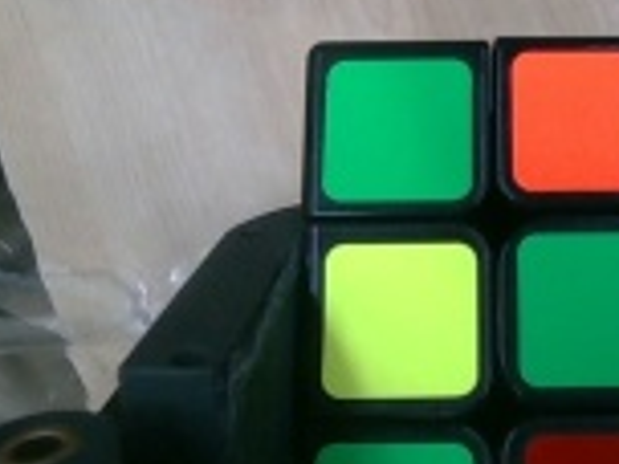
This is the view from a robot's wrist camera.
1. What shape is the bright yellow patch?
It is a square with rounded corners.
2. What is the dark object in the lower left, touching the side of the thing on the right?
A gripper finger
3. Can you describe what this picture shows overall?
A close-up shows part of a colorful puzzle cube with green, yellow, orange and red faces on a black body. Behind it is a pale surface that looks like wood. Something grey and shiny, a bit like clear plastic, is at the left edge.
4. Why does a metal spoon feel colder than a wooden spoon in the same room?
Metal carries heat away from your hand faster than wood does.
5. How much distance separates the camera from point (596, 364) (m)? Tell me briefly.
Estimated at 0.082 meters.
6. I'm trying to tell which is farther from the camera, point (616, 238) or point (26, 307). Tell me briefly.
Point (26, 307).
